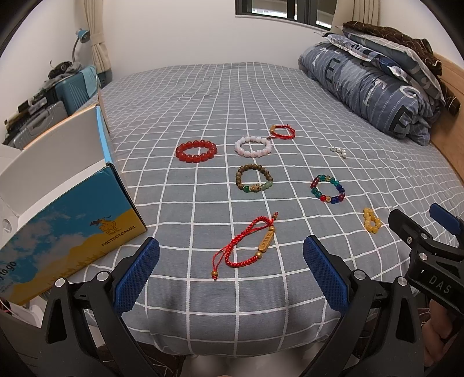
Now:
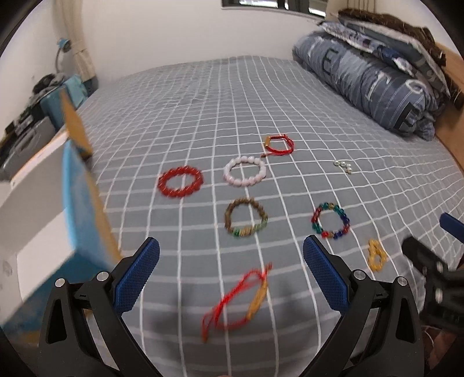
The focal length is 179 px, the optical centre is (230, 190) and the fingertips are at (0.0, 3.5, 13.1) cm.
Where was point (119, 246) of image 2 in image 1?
[134, 198]
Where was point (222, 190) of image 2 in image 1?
[234, 159]
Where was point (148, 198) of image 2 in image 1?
[166, 163]
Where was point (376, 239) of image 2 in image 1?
[370, 208]
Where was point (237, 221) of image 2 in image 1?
[247, 181]
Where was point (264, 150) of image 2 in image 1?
[270, 134]
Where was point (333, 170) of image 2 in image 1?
[330, 154]
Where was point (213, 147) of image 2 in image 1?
[225, 129]
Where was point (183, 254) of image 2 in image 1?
[197, 203]
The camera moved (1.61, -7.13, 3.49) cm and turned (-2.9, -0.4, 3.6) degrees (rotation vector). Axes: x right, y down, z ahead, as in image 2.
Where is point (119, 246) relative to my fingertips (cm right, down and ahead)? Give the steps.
In image 1: (134, 198)
Lens distortion: too large to triangulate
Depth ~ 21.6 cm
Right of the camera ~ -16.3 cm
Down from the camera ~ 8.2 cm
From the fingertips = (right, down, depth) - fingertips = (-16.3, 8.2, 21.6) - (0.0, 3.5, 13.1) = (-16.3, 4.7, 8.5) cm
Between the fingers? no
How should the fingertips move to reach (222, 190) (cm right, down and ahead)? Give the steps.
In image 1: (234, 159)
Lens distortion: small
Corrected for the turn = (234, 159) rotated by (2.9, 0.4, -3.6) degrees = (233, 149)
Shift in y = 149 - 190 = -41 px
Pixels from centre = 149 - 190 = -41 px
Depth = (focal length * move down - pixels from centre * move ahead) / shift = (179 * (-7.13) - (-41) * 3.49) / (-41) = (-1276.27 - (-143.09)) / (-41) = -1133.18 / (-41) = 27.6 cm
Right of the camera = (x - centre x) * depth / focal length = (222 - 230) * 27.6 / 179 = -1.2 cm
Down from the camera = (y - centre y) * depth / focal length = (190 - 190) * 27.6 / 179 = 0.0 cm
From the fingertips = (right, down, depth) - fingertips = (-1.2, 0.0, 27.6) - (0.0, 3.5, 13.1) = (-1.2, -3.5, 14.5) cm
Between the fingers? no
